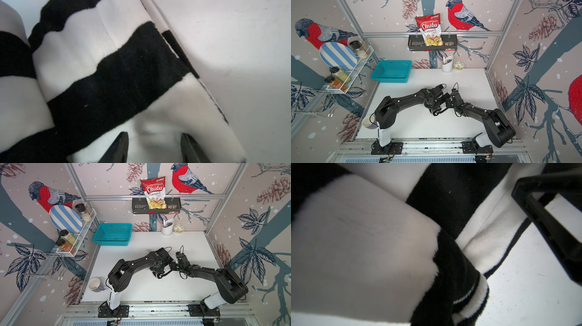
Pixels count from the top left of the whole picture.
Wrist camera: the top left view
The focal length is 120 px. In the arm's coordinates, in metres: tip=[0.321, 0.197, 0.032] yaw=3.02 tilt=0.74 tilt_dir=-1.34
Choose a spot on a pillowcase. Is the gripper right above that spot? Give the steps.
Pillowcase: pixel (98, 68)
Going straight down, the gripper lands at: (157, 134)
Error right in the picture ≈ -0.070 m
Error up in the picture ≈ 0.060 m
Picture right, in the arm's axes = (cos(yaw), sin(yaw)) = (cos(3.02), sin(3.02)) = (-0.993, 0.121)
Picture up, in the arm's axes = (-sin(yaw), cos(yaw)) = (-0.121, -0.993)
Move = error right × picture right + error up × picture up = -0.070 × (-0.993, 0.121) + 0.060 × (-0.121, -0.993) = (0.062, -0.068) m
Target = tip + move = (0.321, 0.197) + (0.062, -0.068) = (0.383, 0.129) m
Distance to move = √(0.062² + (-0.068)²) = 0.092 m
Lined up (within 0.02 m)? 0.092 ≥ 0.02, so no
